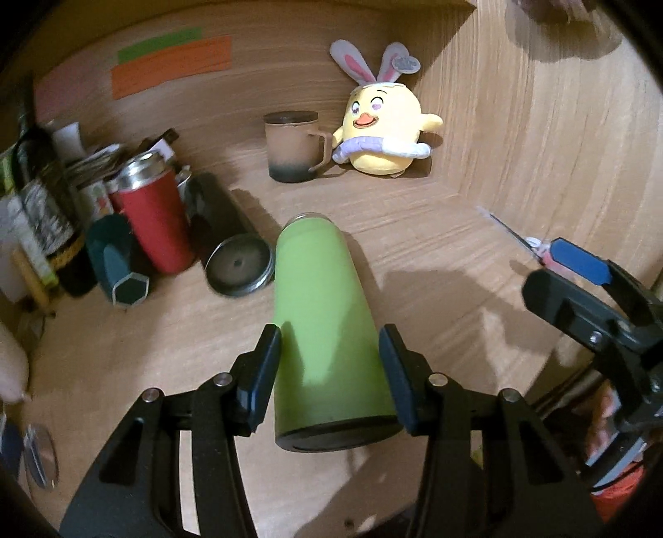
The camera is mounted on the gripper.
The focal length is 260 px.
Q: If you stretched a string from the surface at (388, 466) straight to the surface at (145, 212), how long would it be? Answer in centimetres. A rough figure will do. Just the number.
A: 28
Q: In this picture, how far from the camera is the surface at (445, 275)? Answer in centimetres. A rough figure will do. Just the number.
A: 25
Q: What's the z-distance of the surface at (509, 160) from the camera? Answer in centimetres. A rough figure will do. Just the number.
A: 29
